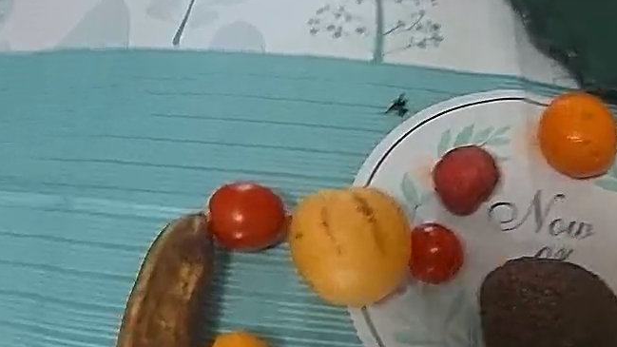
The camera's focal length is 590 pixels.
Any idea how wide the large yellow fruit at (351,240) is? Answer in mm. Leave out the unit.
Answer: 49
